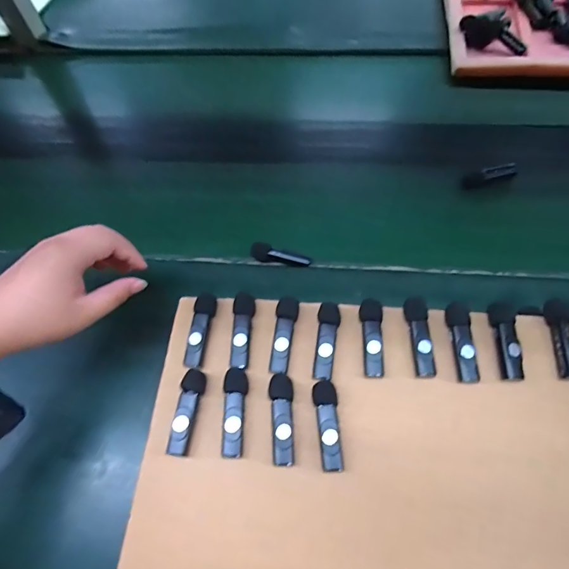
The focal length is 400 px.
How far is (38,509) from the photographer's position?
14.41 inches

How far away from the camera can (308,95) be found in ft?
2.708

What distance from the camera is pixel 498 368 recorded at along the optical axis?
0.313 metres

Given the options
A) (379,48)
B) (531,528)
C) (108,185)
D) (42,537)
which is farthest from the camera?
(108,185)

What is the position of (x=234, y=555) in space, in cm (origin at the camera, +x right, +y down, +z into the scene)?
(-3.4, 18.4, 27.1)

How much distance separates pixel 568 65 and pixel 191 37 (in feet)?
2.039

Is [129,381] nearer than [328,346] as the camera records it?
No

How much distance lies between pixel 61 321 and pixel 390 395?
10.19 inches

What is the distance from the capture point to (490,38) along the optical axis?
577 mm

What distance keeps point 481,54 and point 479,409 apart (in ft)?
1.656

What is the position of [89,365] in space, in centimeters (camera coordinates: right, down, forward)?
(-19.1, 7.9, 39.0)

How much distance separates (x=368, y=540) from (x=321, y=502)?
0.040m

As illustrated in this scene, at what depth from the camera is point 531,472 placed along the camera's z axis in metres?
0.285

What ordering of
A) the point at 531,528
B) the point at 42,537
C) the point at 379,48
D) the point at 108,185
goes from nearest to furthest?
1. the point at 531,528
2. the point at 42,537
3. the point at 379,48
4. the point at 108,185

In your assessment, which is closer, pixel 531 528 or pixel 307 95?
pixel 531 528

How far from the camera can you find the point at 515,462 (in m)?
0.288

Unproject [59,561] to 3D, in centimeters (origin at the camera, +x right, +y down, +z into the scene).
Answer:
(-21.1, 26.0, 37.4)

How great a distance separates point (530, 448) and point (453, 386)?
0.066m

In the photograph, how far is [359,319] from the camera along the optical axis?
0.335 meters

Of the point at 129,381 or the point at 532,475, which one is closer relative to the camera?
the point at 532,475

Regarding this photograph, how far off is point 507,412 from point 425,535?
0.108 metres

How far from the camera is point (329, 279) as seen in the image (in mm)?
428

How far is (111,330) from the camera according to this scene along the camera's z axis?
1.312ft
